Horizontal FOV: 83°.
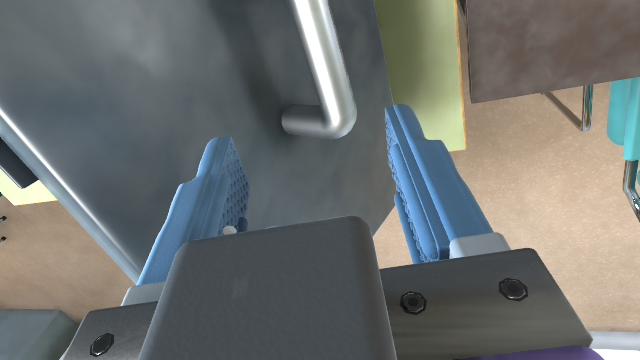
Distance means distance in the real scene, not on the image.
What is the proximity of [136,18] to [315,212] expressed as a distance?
0.203 metres

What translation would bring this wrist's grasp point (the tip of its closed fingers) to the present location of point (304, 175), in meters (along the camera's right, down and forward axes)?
(-0.010, 0.010, 0.153)

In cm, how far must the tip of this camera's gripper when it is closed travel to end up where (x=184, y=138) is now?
10.1

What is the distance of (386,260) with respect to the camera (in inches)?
78.98

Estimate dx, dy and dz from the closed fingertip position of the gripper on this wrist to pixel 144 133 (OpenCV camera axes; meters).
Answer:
(-0.094, -0.012, 0.044)

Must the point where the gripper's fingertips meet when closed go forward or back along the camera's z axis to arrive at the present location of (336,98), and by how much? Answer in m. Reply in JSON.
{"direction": "forward", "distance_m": 0.076}

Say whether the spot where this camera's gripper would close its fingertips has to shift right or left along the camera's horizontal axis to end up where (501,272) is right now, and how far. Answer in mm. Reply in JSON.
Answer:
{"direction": "right", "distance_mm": 37}

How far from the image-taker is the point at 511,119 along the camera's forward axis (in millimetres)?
1366

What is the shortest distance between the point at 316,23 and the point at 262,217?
145 millimetres

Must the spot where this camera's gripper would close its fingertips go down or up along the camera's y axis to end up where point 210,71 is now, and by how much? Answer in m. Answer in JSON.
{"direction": "up", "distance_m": 0.054}

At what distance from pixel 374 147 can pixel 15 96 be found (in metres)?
0.301

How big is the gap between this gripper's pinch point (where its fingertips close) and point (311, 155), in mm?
156

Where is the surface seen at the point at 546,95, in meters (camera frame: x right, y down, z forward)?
(0.750, -0.280, 1.208)

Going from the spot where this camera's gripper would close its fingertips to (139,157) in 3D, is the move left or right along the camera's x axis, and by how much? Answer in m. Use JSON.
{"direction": "left", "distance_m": 0.097}

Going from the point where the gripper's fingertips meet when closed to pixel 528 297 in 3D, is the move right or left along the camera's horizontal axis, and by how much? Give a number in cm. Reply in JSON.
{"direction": "right", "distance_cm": 3.9}

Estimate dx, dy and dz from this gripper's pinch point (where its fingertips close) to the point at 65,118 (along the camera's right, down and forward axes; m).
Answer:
(-0.117, -0.015, 0.014)

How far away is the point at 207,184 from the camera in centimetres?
12.6

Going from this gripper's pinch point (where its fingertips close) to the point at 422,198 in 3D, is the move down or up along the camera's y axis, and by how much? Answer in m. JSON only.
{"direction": "down", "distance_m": 0.019}

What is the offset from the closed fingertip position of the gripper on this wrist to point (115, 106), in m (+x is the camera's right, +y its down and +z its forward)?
(-0.102, -0.024, 0.030)

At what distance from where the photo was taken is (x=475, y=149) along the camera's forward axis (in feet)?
4.835
